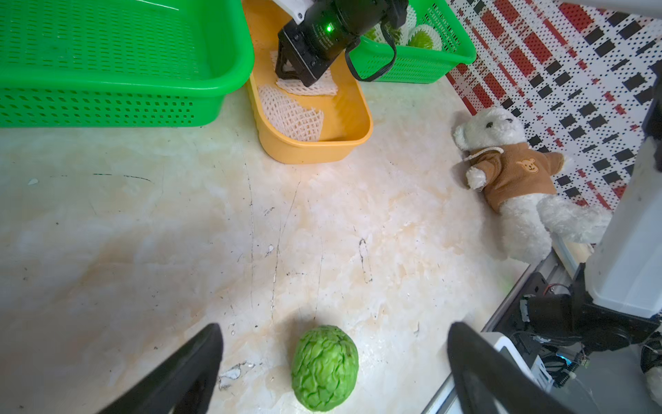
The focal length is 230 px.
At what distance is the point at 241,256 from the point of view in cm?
26.2

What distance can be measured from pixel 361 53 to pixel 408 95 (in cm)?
18.9

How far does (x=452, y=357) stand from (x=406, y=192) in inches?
13.12

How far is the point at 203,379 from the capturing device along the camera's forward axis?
8.4 centimetres

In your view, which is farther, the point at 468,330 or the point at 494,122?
the point at 494,122

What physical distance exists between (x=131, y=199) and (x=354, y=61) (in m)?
0.368

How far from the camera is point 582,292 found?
30.0 cm

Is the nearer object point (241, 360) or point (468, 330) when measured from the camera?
point (468, 330)

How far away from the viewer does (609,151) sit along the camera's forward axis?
1.587 ft

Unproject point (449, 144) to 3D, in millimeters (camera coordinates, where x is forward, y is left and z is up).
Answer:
(516, -254, 125)

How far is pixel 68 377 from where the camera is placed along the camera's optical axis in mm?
180

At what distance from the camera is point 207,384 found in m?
0.085

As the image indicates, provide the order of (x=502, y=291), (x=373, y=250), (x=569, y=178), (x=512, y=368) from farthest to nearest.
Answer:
(x=569, y=178) > (x=502, y=291) > (x=373, y=250) > (x=512, y=368)

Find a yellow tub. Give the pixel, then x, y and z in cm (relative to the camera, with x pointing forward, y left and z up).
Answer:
(322, 151), at (30.7, 1.6, 6.5)

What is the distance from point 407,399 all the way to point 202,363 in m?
0.288

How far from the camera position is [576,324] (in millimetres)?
314

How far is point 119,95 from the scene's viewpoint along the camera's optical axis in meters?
0.209

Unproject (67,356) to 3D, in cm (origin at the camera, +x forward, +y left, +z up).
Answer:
(18.4, 21.2, -11.2)
